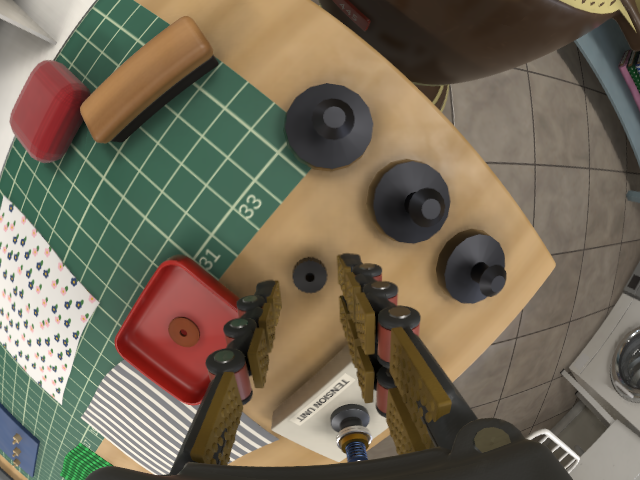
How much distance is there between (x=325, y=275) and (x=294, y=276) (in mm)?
21

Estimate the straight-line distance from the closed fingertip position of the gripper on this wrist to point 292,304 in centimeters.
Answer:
6.5

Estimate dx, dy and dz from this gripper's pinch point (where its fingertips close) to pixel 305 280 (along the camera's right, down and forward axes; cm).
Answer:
(-0.5, -0.8, 4.4)

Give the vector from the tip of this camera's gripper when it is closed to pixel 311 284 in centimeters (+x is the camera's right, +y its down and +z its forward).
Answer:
(0.0, -0.5, 4.5)

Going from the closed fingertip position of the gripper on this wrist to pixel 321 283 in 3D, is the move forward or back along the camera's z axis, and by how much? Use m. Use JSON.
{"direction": "forward", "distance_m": 0.045}

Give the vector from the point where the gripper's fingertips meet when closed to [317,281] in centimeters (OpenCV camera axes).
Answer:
(0.4, -0.8, 4.5)

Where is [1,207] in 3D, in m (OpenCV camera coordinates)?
(-0.322, -0.033, 0.190)

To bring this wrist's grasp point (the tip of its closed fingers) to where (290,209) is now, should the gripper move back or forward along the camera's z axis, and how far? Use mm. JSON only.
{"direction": "forward", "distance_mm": 45}

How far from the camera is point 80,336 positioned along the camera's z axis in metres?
0.224

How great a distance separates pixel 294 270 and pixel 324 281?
0.022m

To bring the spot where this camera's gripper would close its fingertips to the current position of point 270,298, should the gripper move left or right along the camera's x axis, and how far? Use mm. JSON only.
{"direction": "left", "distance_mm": 20}

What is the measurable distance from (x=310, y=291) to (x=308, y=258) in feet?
0.075

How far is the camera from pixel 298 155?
187mm

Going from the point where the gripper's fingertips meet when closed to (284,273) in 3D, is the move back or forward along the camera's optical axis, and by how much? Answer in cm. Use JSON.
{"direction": "forward", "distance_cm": 5.6}

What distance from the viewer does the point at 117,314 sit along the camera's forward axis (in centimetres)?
22.1

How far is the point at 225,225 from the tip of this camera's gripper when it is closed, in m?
0.089

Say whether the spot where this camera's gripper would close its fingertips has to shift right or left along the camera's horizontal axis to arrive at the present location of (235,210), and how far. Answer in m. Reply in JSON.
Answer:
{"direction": "left", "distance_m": 0.053}

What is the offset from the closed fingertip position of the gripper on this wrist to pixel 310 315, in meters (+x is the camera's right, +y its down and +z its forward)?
(-0.002, 0.022, 0.064)

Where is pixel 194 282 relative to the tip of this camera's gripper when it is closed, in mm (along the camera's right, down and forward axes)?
(-88, -4, 49)

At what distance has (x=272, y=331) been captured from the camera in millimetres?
144
